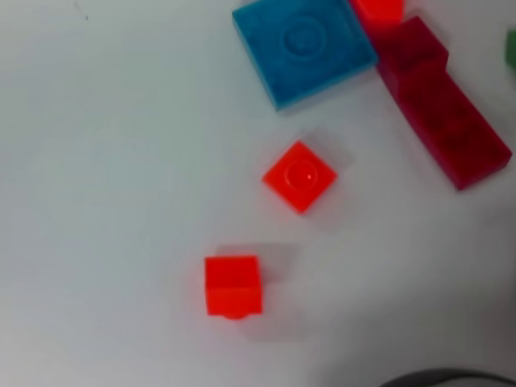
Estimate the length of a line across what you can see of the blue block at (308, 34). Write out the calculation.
Physical size ≈ 3.2 cm
Opposite edges: (254, 62), (353, 13)
Size in the image = sqrt((353 - 254)^2 + (62 - 13)^2) = 110 px
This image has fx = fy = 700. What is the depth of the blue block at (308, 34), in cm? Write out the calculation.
Depth = focal length * physical size / size in the image = 700 * 3.2 / 110 = 20.4 cm
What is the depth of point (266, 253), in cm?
20.5
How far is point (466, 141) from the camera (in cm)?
19.9
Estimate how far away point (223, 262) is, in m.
0.203
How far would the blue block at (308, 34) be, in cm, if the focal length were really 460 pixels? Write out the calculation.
Depth = focal length * physical size / size in the image = 460 * 3.2 / 110 = 13.4 cm
